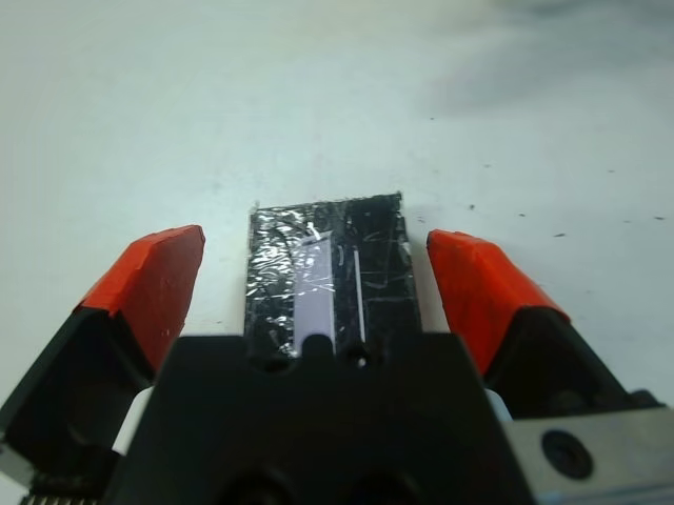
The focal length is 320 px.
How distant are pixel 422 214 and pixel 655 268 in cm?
7.6

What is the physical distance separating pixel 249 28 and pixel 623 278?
20.7 centimetres

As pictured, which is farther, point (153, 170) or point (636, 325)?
point (153, 170)

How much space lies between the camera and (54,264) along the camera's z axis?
0.458ft

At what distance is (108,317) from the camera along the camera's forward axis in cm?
7.0

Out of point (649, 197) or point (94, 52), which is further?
point (94, 52)

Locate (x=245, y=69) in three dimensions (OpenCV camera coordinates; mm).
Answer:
(-38, -102, 164)

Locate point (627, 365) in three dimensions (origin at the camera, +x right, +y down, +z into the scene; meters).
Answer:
(0.092, 0.030, 0.092)

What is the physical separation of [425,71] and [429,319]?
0.11m

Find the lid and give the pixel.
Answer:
(326, 267)

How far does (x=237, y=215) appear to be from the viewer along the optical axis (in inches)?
5.27

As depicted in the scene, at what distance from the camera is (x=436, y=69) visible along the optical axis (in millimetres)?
143

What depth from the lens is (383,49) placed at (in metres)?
0.15

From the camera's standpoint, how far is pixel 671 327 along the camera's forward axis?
0.09 meters

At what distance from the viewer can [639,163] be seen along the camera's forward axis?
0.373 feet

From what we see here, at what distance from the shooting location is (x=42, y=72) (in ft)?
0.63

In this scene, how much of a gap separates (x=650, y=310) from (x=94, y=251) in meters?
0.21

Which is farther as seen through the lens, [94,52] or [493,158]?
[94,52]
